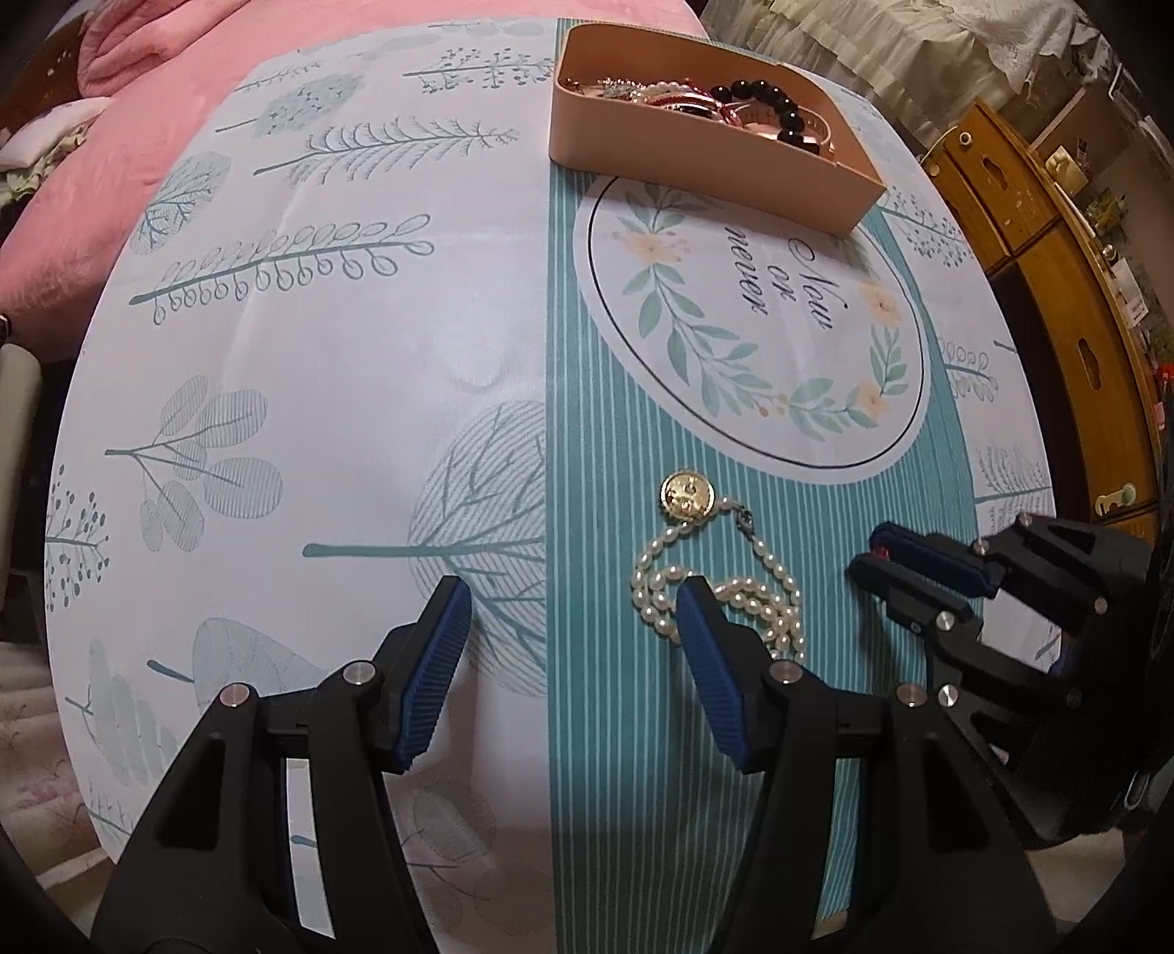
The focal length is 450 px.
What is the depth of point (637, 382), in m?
0.17
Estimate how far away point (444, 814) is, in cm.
11.7
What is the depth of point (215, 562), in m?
0.13
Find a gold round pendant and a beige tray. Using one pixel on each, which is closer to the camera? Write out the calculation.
Gold round pendant: pixel (689, 495), depth ≈ 15.4 cm
Beige tray: pixel (660, 158), depth ≈ 18.2 cm
Comparison: 15.4 < 18.2
Answer: gold round pendant
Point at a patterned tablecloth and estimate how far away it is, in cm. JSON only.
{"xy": [329, 366], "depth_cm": 15.4}
